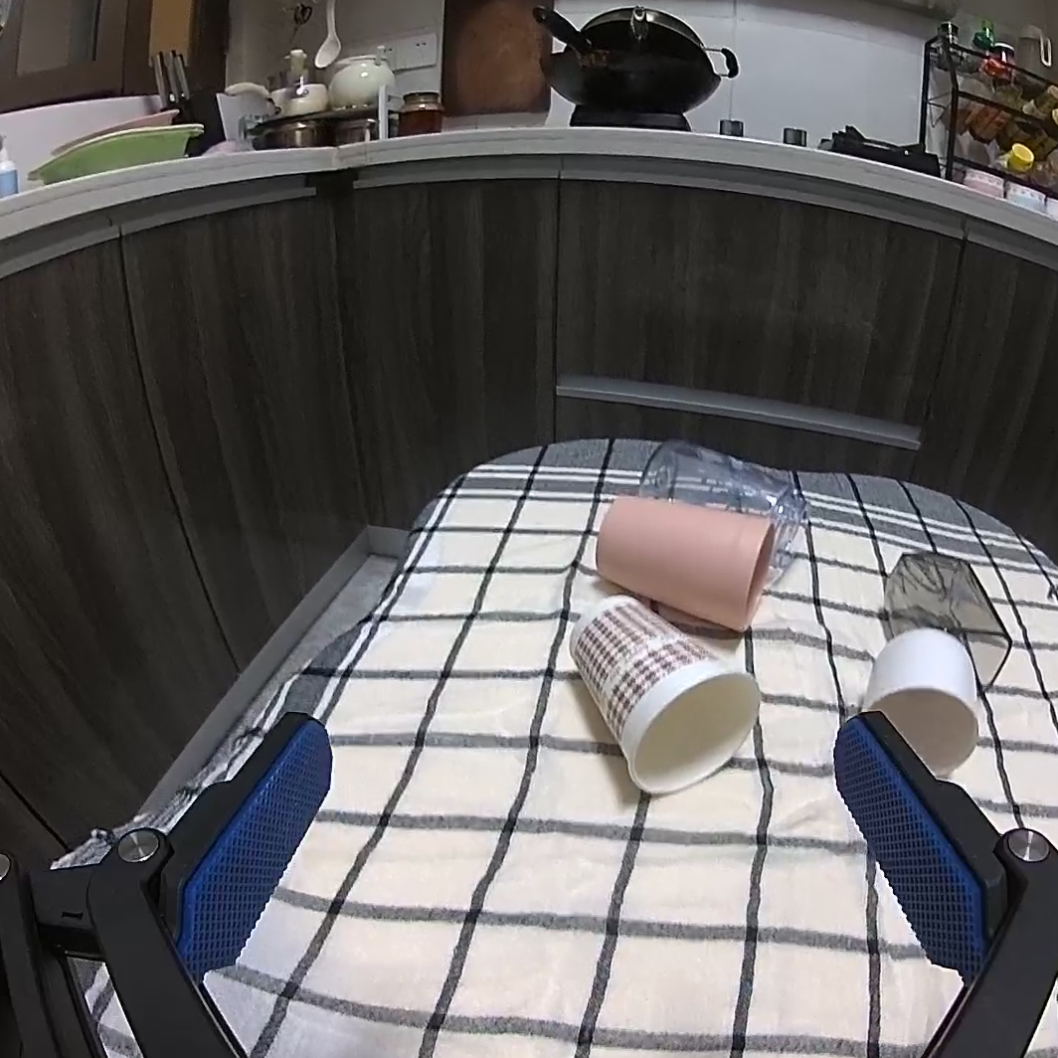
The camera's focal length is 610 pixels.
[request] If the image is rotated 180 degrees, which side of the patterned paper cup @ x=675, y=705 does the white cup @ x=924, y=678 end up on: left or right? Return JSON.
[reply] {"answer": "left"}
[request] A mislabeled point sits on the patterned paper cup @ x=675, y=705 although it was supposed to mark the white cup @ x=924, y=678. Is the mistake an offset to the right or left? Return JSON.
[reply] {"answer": "left"}
